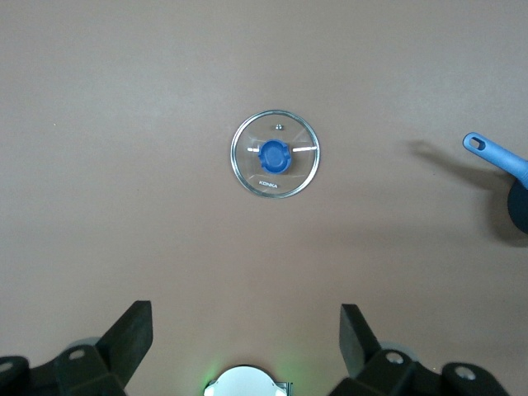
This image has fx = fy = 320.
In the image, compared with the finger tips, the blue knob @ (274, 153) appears higher.
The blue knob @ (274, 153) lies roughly 44 cm from the fingertips.
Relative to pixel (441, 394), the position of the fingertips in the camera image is higher.
